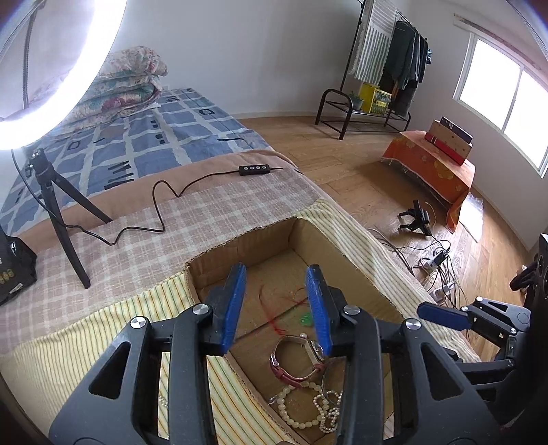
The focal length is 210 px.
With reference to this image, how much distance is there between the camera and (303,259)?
29.5 cm

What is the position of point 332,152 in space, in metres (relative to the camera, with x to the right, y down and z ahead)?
(0.400, -0.445, 1.385)

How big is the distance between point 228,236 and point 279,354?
187 mm

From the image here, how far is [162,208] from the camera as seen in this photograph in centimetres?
33.2

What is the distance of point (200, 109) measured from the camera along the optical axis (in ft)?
2.640

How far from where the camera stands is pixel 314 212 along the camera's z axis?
37.4 cm

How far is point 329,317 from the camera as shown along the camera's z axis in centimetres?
7.5

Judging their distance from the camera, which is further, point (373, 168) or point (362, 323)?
point (373, 168)

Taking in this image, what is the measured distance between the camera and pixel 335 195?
1.017 meters

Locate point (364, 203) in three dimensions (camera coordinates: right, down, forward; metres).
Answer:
(0.461, -0.065, 1.017)

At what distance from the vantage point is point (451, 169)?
101.2cm

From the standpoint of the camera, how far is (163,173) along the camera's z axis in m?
0.402

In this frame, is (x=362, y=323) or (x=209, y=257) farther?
(x=209, y=257)

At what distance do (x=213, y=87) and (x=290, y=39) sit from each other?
745mm

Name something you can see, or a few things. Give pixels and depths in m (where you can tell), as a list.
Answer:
- pink strap (295, 359): 0.197 m
- clothes rack (387, 68): 1.434 m
- red cord (269, 315)
- orange-covered table (435, 171): 1.104 m

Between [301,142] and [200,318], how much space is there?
1473 mm

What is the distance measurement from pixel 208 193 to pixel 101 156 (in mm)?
416

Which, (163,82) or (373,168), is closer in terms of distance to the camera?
(163,82)
